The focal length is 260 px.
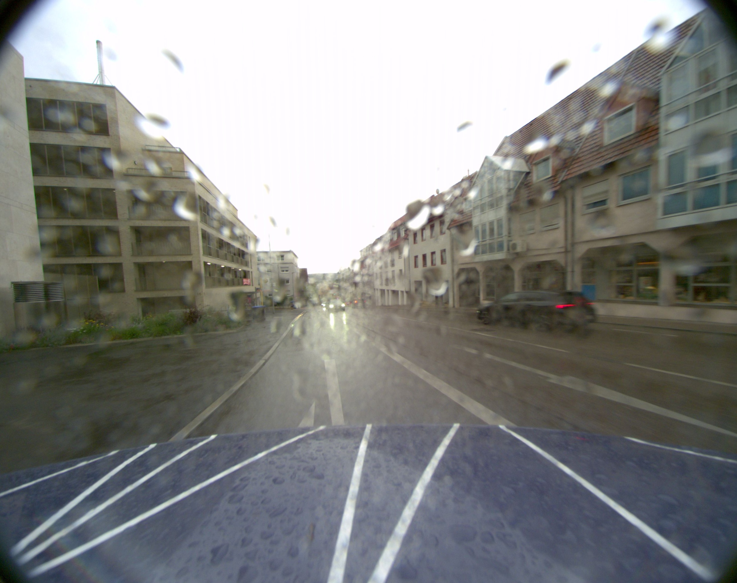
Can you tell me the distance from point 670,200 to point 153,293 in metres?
31.0

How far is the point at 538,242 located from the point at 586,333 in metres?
8.91

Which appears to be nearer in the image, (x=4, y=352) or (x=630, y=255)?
(x=4, y=352)

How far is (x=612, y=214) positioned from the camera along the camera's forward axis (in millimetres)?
11246

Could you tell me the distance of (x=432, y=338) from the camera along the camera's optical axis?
29.1 feet

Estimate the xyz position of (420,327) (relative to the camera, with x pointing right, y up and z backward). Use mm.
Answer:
(2339, -1519, -11993)

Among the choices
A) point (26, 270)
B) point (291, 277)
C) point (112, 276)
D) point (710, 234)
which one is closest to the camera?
point (710, 234)

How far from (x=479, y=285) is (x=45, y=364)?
25.1 meters

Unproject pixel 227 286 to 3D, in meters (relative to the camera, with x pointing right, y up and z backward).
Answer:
(-15.96, 0.89, -29.00)

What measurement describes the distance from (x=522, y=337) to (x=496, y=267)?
14.0 m

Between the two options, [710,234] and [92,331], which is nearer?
[710,234]

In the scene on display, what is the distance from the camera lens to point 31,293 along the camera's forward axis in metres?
11.2

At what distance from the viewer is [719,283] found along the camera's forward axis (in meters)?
12.0

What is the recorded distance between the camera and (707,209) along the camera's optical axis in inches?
329

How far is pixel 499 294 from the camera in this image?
2109cm

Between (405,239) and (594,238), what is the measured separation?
1964 centimetres

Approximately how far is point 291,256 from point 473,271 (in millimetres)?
47639

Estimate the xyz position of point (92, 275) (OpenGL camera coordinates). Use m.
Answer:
(-21.71, 1.48, -20.25)

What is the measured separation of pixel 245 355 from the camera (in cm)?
782

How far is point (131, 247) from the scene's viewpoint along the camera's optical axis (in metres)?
20.8

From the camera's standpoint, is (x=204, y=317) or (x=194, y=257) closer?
(x=204, y=317)

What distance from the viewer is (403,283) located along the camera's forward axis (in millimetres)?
33843

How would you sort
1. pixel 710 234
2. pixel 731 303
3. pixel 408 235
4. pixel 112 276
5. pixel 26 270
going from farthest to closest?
pixel 408 235, pixel 112 276, pixel 26 270, pixel 731 303, pixel 710 234
